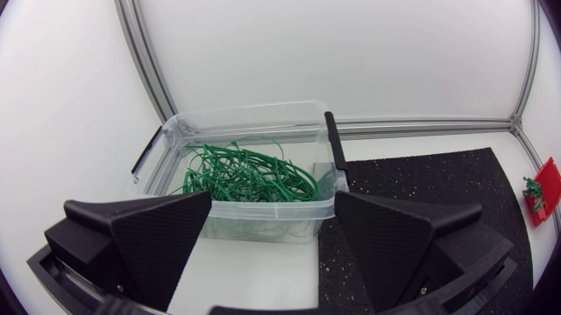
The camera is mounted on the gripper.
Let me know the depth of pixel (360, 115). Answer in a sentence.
Pixel (360, 115) sits about 48.3 cm away.

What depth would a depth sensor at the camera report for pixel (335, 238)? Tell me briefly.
Roughly 29.4 cm from the viewpoint.

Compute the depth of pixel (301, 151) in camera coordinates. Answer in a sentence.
It's roughly 47.2 cm from the lens.

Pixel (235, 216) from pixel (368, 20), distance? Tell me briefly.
roughly 42.7 cm

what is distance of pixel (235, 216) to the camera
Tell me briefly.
19.0 cm or so.

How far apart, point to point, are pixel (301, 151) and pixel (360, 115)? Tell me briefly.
~18.7 cm

